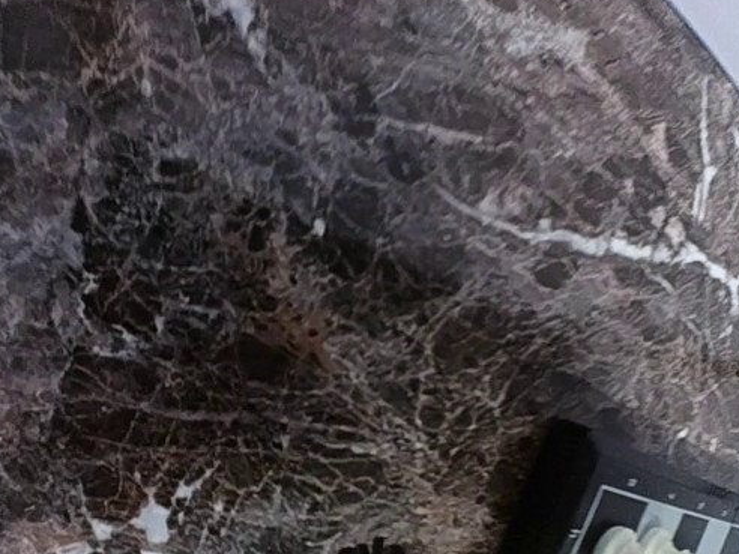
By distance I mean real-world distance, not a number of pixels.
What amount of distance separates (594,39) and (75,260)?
0.169 meters

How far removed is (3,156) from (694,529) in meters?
0.258

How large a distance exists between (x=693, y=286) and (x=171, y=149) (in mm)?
192

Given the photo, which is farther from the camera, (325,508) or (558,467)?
(558,467)

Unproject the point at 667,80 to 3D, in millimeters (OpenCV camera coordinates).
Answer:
(120, -80, 174)

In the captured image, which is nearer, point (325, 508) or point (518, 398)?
point (325, 508)

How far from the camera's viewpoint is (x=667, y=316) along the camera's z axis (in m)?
0.172

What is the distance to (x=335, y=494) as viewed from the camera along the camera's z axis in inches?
4.59

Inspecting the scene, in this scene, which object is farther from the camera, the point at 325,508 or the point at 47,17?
the point at 325,508

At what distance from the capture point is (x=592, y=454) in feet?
0.437

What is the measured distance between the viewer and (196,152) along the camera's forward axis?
0.335 ft

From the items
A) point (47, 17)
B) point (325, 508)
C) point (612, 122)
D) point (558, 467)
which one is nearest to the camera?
point (47, 17)

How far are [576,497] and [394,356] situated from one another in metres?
0.070

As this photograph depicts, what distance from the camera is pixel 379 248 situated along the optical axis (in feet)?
0.395

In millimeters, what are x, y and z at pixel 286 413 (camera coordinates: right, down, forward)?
(-19, 30, 111)

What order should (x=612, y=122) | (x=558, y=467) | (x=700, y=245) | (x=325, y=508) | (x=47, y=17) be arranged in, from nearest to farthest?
(x=47, y=17)
(x=325, y=508)
(x=558, y=467)
(x=612, y=122)
(x=700, y=245)

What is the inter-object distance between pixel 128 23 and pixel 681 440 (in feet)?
0.777

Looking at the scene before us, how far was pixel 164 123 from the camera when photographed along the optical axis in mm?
99

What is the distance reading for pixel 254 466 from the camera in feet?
0.355

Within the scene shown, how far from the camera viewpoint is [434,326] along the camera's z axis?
127 mm

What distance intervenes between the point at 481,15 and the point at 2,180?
0.423 feet

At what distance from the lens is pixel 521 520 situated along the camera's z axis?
0.455 feet

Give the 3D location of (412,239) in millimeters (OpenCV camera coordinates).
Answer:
(10, -9, 124)
